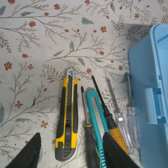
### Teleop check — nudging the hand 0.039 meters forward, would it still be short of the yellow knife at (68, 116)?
Yes.

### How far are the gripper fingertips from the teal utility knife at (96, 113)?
About 4.7 inches.

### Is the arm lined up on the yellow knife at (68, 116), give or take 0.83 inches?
No.

